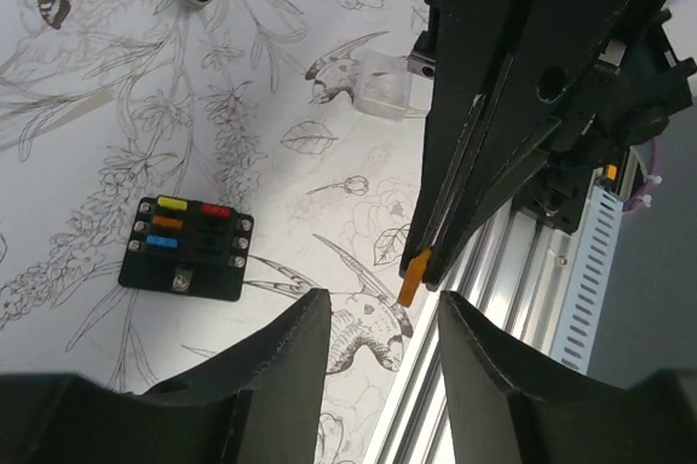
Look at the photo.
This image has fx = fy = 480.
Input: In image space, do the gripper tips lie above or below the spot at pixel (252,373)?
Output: Above.
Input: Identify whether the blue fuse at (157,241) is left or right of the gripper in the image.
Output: Left.
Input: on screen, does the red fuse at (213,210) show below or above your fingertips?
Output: Above.
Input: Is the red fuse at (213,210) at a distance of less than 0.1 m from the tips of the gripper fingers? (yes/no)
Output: No.
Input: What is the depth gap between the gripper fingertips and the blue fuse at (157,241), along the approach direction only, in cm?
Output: About 12.9 cm.
